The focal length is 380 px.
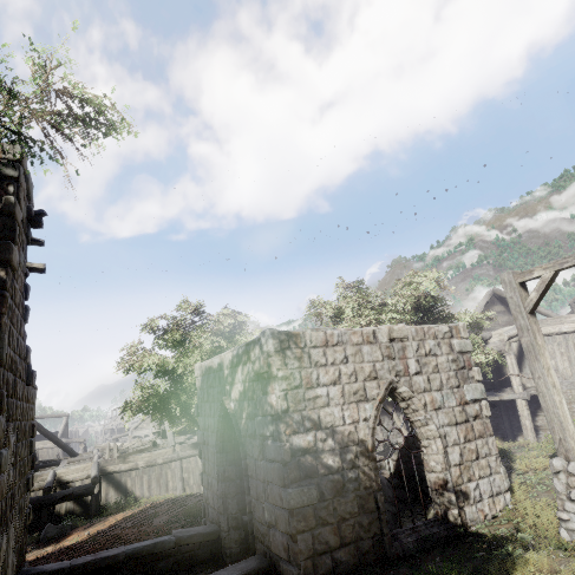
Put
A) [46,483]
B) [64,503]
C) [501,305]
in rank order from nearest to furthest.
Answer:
[46,483], [64,503], [501,305]

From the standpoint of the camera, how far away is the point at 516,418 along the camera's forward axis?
2047 centimetres

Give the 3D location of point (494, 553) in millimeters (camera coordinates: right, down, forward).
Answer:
(3643, 4743, 7227)

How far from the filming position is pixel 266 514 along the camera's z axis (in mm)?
7878

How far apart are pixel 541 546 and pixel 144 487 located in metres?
21.7

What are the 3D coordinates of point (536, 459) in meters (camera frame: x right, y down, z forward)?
(7.29, 5.10, 12.00)

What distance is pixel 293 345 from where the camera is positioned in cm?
817

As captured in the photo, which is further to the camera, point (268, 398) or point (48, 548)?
point (48, 548)

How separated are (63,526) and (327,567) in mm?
14352

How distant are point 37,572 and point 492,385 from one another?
21383 mm

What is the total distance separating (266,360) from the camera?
801 cm

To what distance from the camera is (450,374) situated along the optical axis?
10088 millimetres

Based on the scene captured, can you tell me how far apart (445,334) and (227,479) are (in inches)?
277

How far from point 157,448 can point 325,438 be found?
20.1 metres

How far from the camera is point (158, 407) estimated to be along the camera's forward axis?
16.1 meters

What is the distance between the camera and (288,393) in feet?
25.5

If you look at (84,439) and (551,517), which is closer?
(551,517)

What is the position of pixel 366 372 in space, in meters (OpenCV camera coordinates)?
(1.77, 1.95, 8.87)

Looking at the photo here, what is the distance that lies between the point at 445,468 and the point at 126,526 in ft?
38.4

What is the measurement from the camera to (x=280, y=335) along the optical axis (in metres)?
8.08

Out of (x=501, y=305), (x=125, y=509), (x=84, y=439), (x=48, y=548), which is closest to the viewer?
(x=48, y=548)

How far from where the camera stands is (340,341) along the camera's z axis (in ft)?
28.8

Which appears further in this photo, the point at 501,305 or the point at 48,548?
the point at 501,305
